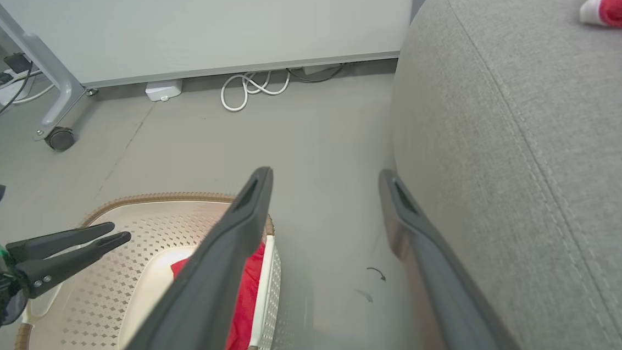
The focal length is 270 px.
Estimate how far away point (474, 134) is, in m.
0.197
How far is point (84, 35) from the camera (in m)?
0.637
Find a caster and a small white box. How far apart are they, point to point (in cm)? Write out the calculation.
Caster: pixel (61, 138), depth ≈ 68.5 cm
Small white box: pixel (163, 89), depth ≈ 77.6 cm
Difference across the image ≈ 27.1 cm
Depth difference = 77.6 - 68.5 = 9.1 cm
Distance = √(difference across the image² + depth difference²) = √(27.1² + 9.1²) = 28.6 cm
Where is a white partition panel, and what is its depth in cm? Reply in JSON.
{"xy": [197, 17], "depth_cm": 61.2}
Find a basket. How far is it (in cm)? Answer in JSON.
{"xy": [160, 199], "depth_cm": 38.2}
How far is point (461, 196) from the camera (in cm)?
19.6
